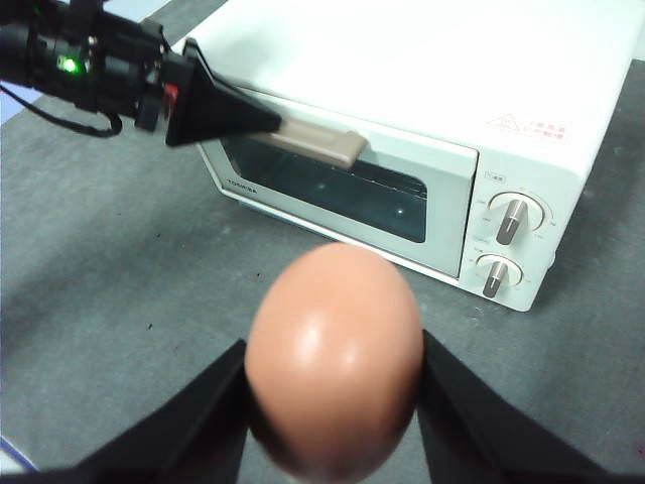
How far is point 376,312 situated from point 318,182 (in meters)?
0.46

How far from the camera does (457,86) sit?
0.33 m

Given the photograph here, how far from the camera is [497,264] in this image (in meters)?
0.36

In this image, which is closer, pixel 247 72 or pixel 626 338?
pixel 247 72

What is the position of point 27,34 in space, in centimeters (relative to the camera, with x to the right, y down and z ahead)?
(-18.8, -12.8, 28.1)

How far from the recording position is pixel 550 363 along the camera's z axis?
1.318 ft

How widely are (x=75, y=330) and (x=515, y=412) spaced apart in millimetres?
508

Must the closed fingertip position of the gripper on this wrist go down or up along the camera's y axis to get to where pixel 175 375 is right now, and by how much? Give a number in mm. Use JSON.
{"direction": "down", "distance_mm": 100}

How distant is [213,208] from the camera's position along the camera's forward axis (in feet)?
1.86

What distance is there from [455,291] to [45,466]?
1.343 feet

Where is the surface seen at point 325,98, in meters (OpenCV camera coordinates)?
(-0.004, -0.106, 0.339)

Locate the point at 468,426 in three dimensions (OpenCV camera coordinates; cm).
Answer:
(2.3, 3.2, 7.8)

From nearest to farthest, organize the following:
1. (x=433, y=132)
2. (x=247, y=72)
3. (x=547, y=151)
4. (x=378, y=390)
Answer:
(x=378, y=390), (x=547, y=151), (x=433, y=132), (x=247, y=72)

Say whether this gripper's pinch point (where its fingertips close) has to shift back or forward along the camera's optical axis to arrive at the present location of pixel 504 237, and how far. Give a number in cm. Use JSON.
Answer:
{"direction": "forward", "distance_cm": 19.3}

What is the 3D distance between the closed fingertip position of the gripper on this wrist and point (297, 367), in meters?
0.03

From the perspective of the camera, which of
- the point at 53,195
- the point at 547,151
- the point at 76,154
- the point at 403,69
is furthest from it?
the point at 76,154

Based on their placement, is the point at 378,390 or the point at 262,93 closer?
the point at 378,390

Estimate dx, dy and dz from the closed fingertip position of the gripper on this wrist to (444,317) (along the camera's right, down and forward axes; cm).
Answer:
(11.0, 4.5, 31.8)

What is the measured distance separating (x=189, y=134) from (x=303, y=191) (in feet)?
0.69

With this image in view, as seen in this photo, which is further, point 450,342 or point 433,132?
point 450,342

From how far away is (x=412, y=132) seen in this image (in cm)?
31.5

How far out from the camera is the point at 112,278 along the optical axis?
51.9 centimetres

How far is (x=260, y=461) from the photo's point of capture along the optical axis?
0.39 m

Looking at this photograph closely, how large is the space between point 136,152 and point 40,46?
1.238 feet

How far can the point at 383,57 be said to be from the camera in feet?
1.18

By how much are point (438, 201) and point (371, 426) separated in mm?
283

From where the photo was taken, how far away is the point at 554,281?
1.476 feet
